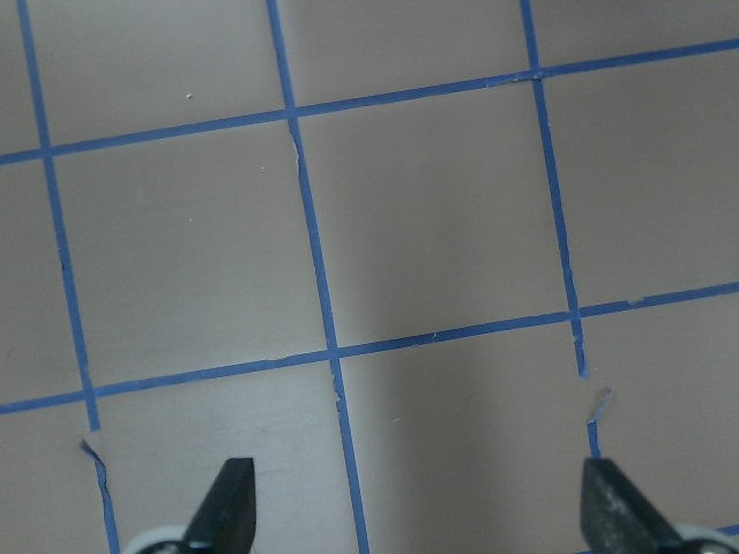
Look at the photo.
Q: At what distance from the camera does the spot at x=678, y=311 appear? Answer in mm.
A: The distance between the lens and the spot at x=678, y=311 is 533 mm.
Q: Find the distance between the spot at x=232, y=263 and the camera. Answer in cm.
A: Looking through the camera, the spot at x=232, y=263 is about 52.9 cm away.
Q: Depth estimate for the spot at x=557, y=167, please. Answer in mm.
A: The distance from the camera to the spot at x=557, y=167 is 530 mm.
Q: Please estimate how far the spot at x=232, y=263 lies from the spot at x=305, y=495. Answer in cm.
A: The spot at x=232, y=263 and the spot at x=305, y=495 sit about 24.2 cm from each other.
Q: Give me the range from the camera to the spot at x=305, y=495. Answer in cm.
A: Seen from the camera, the spot at x=305, y=495 lies at a depth of 53.2 cm.
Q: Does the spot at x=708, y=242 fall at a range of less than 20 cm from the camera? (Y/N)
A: N.
